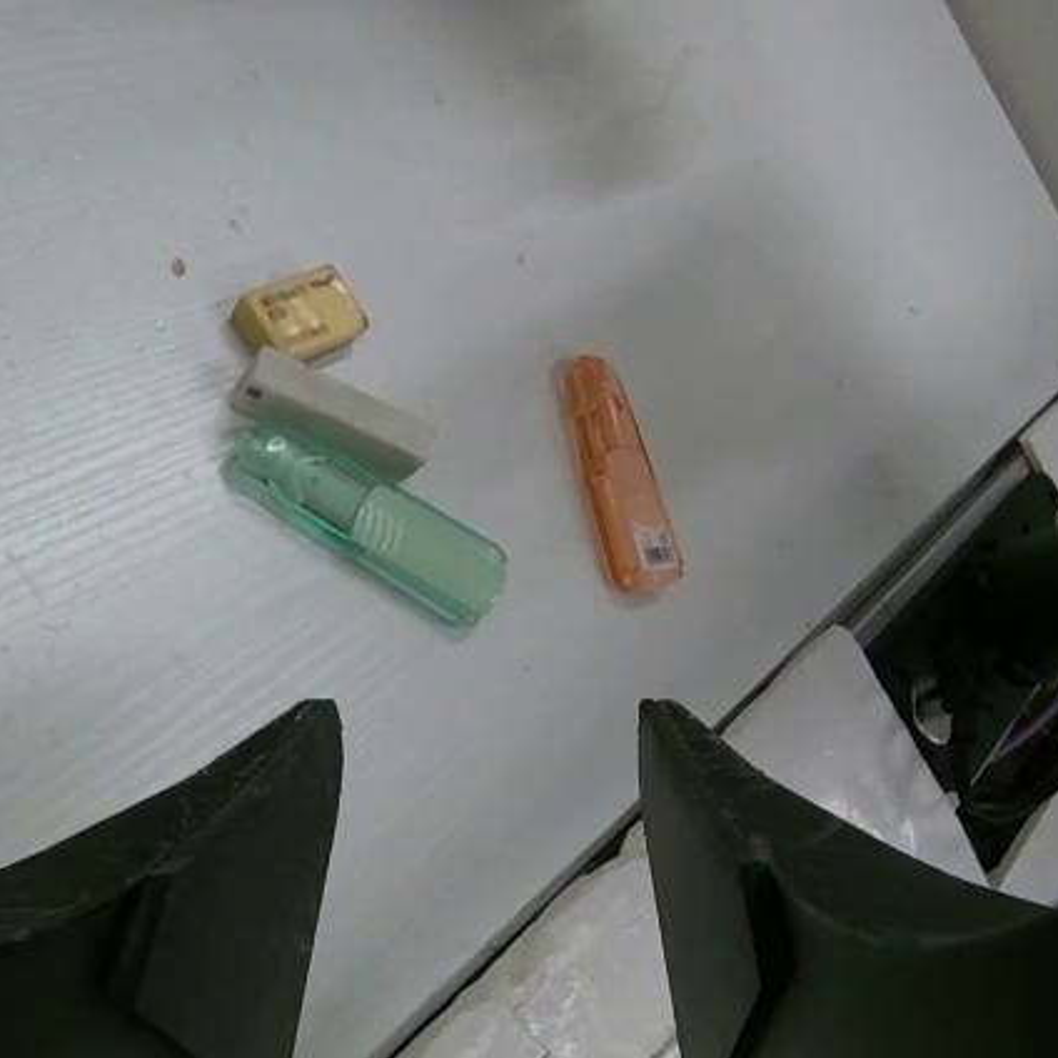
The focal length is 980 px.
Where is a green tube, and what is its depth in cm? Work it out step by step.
Pixel: (318, 487)
Edge pixels: (242, 442), (496, 597)
Size in pixels = sqrt((496 - 242)**2 + (597 - 442)**2) = 298 px
Real size ~ 8.3 cm
Distance from the camera = focal length * real size / size in pixels = 980 * 8.3 / 298 = 27.3 cm
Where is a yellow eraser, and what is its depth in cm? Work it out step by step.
Pixel: (305, 313)
Edge pixels: (245, 340), (352, 297)
Size in pixels = sqrt((352 - 245)**2 + (340 - 297)**2) = 115 px
Real size ~ 3.4 cm
Distance from the camera = focal length * real size / size in pixels = 980 * 3.4 / 115 = 29.0 cm
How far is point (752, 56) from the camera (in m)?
0.467
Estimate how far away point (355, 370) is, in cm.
29.7
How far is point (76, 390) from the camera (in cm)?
24.9
